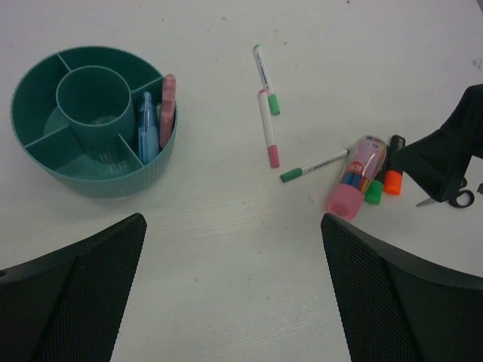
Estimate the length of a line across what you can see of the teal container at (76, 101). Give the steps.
Actual size ≈ 14.9 cm
Edges: (58, 179), (135, 56)
Apparent size = √((135 - 58)² + (179 - 56)²) = 145 px
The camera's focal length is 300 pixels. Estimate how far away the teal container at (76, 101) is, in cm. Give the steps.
Distance from the camera = focal length · actual size / apparent size = 300 · 14.9 / 145 = 30.8 cm
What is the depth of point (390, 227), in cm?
44.1
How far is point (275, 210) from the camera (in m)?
0.401
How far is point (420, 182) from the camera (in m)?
0.287
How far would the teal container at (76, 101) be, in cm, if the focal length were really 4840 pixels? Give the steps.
Distance from the camera = focal length · actual size / apparent size = 4840 · 14.9 / 145 = 497.4 cm
